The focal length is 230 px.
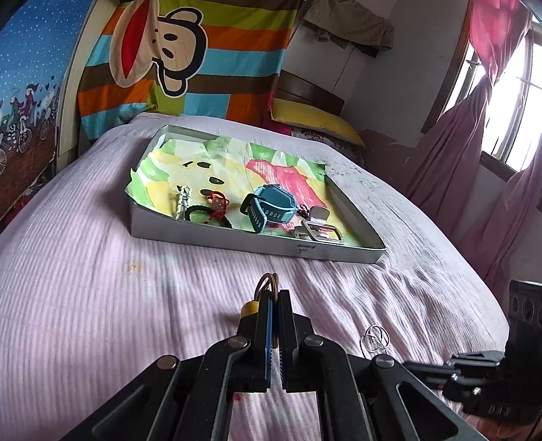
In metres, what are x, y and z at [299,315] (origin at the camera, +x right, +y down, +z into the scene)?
(0.013, 0.042, 0.094)

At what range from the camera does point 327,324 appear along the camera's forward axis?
19.5cm

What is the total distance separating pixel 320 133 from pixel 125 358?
1.443 meters

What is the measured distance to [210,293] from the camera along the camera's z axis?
173 mm

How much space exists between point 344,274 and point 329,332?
0.368 feet

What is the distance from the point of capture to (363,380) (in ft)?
0.193

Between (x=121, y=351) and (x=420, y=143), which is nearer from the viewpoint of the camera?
(x=121, y=351)

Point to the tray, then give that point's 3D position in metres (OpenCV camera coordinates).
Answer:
(217, 239), at (-0.050, 0.017, 0.209)

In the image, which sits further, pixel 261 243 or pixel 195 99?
pixel 195 99

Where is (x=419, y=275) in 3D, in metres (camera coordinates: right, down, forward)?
(0.259, 0.091, 0.331)

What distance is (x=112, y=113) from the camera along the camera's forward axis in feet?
3.031

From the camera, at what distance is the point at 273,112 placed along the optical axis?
1.278m

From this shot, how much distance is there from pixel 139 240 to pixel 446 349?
0.403 m

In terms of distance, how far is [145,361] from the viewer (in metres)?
0.099

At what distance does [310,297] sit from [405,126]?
148.4 centimetres

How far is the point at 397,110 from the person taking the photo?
4.257ft

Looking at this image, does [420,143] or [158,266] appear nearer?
[158,266]

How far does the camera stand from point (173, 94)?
1.150 metres
